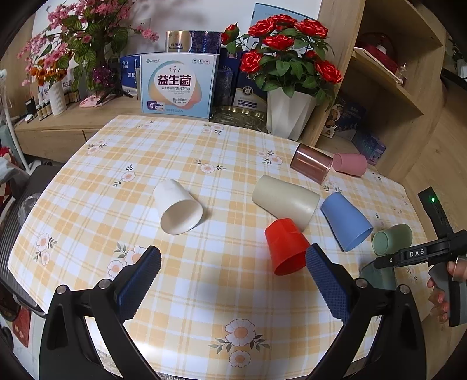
[request] Teleop here, how wide is the beige cup located at x=284, y=199 so I can set the jaws?
[reply] The beige cup located at x=284, y=199: about 0.061 m.
[request] What's the distance to the beige cup located at x=284, y=199 from the camera position?
[reply] I'd say 0.273 m.
[request] Out of the potted rose plant located at x=286, y=62 and the white cup located at x=180, y=211, which one is the farther away?
[reply] Probably the potted rose plant.
